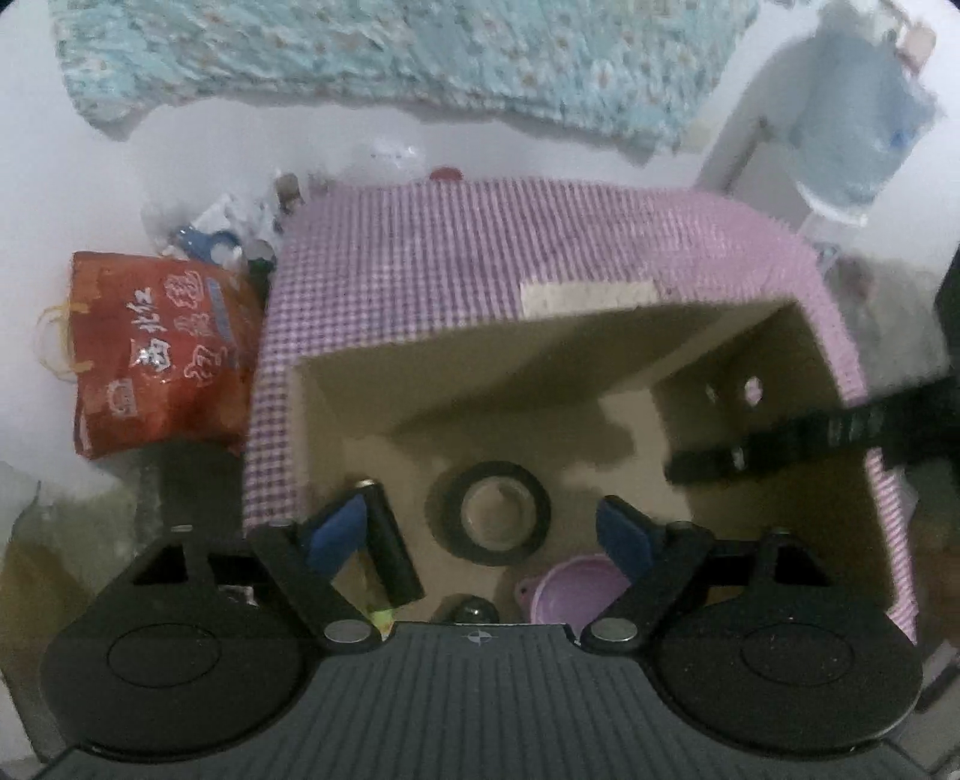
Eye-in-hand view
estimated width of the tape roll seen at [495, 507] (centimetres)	7
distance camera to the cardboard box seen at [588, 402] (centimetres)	32
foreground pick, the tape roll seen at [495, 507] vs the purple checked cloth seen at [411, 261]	tape roll
